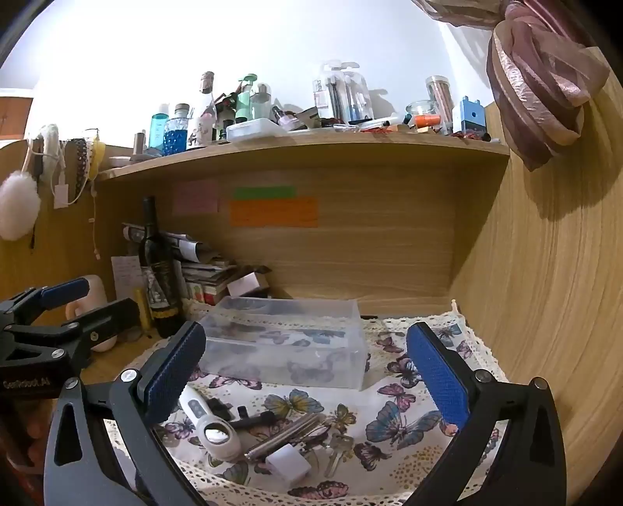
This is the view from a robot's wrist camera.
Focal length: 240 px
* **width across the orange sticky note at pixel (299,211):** 62 mm.
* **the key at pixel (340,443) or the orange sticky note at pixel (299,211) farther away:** The orange sticky note.
